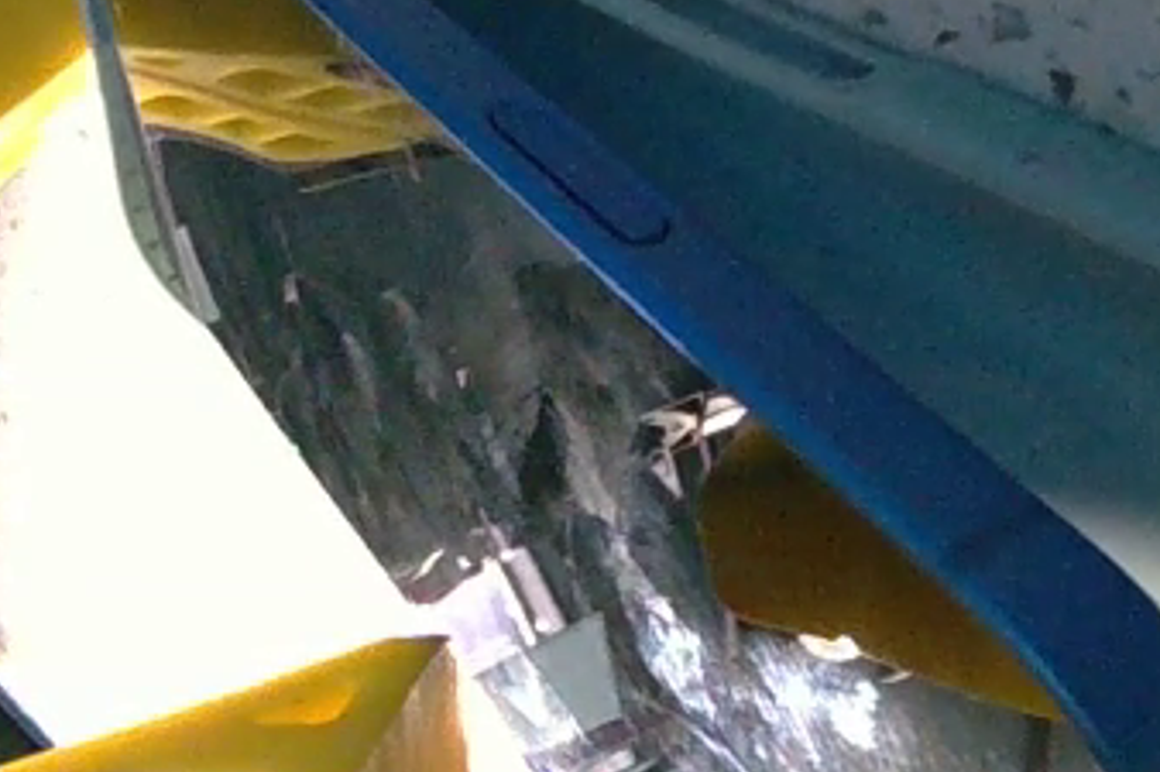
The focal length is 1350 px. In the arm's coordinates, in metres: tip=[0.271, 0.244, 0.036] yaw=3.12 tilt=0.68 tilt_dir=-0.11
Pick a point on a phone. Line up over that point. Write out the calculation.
Phone: pixel (506, 344)
Where the gripper would land: (828, 650)
Gap right in the picture ≈ -0.037 m
Gap up in the picture ≈ 0.011 m
Picture right, in the arm's axes = (cos(yaw), sin(yaw)) = (cos(3.12), sin(3.12)) = (-1.000, 0.022)
Picture up, in the arm's axes = (-sin(yaw), cos(yaw)) = (-0.022, -1.000)
Move = gap right × picture right + gap up × picture up = -0.037 × (-1.000, 0.022) + 0.011 × (-0.022, -1.000) = (0.037, -0.012) m
New position = tip + move = (0.271, 0.244) + (0.037, -0.012) = (0.308, 0.232) m
Length of the move = √(0.037² + (-0.012)²) = 0.039 m
Lined up already (within 0.02 m)? 0.039 ≥ 0.02, so no
